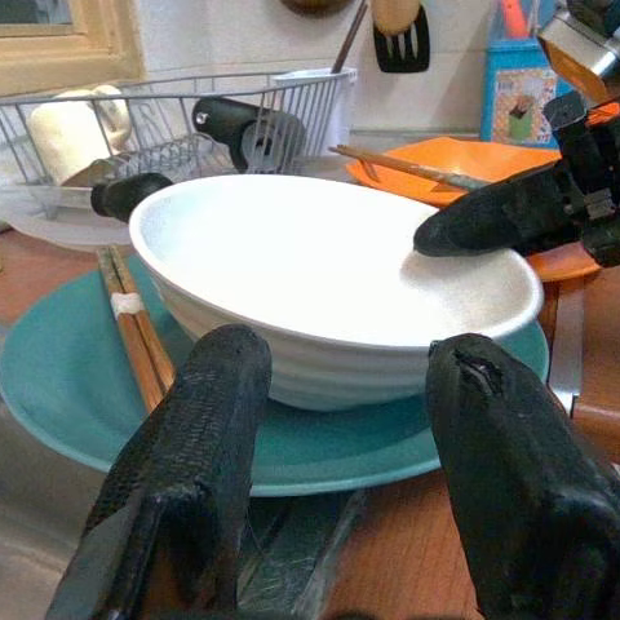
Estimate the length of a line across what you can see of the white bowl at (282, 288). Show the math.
Physical size ≈ 13.5 cm
Opposite edges: (149, 266), (518, 328)
Size in pixels = √((518 - 149)² + (328 - 266)²) = 374 px
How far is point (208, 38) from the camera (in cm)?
83.2
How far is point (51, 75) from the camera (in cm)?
60.2
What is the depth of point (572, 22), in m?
0.208
